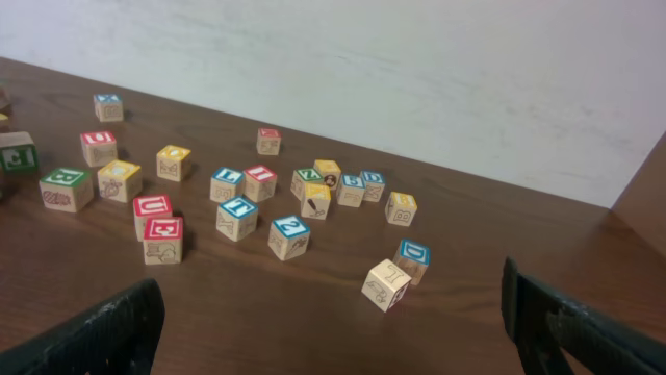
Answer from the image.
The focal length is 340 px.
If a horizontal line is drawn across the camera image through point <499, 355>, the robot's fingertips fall above it.
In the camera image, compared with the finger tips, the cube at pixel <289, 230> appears higher.
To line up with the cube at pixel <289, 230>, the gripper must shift left.
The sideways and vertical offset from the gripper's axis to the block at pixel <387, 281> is 5.1 centimeters to the right and 13.5 centimeters down.
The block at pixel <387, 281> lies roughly 22.4 centimeters from the fingertips.
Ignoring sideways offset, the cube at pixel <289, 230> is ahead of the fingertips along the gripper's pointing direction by 21.2 centimeters.
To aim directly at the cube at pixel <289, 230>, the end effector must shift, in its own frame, down.
